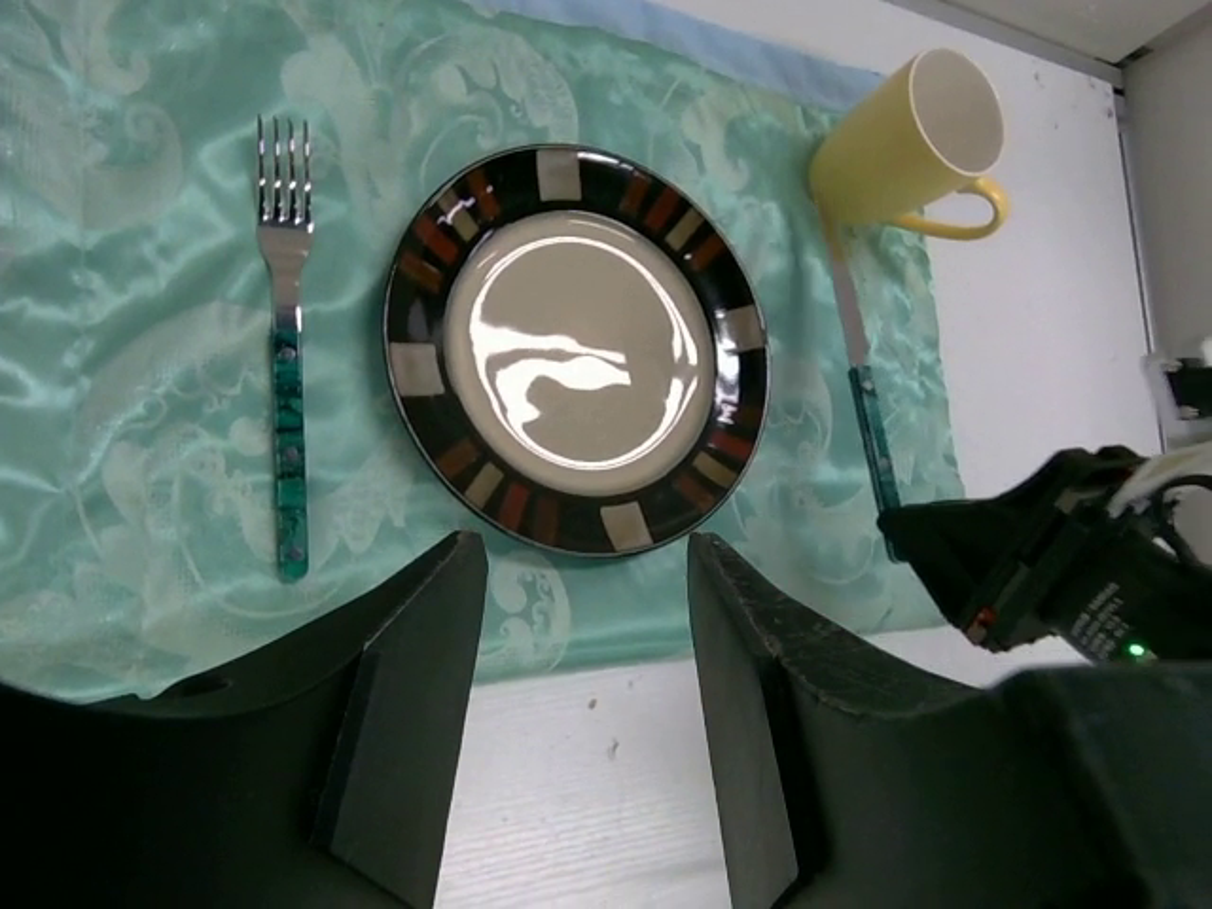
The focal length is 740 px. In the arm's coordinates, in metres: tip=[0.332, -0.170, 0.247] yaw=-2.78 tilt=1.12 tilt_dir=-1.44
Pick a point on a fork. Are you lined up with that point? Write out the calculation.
Fork: pixel (286, 379)
Going straight down, the gripper lands at: (394, 578)
Error right in the picture ≈ -0.053 m
Error up in the picture ≈ 0.089 m
Picture right, in the arm's axes = (cos(yaw), sin(yaw)) = (cos(-2.78), sin(-2.78)) = (-0.935, -0.354)
Picture up, in the arm's axes = (-sin(yaw), cos(yaw)) = (0.354, -0.935)
Move = error right · picture right + error up · picture up = -0.053 · (-0.935, -0.354) + 0.089 · (0.354, -0.935) = (0.081, -0.064) m
Goal = tip + move = (0.332, -0.170) + (0.081, -0.064) = (0.413, -0.234) m
Length of the move = √(0.081² + (-0.064)²) = 0.103 m
Lined up (within 0.02 m)? 0.103 ≥ 0.02, so no
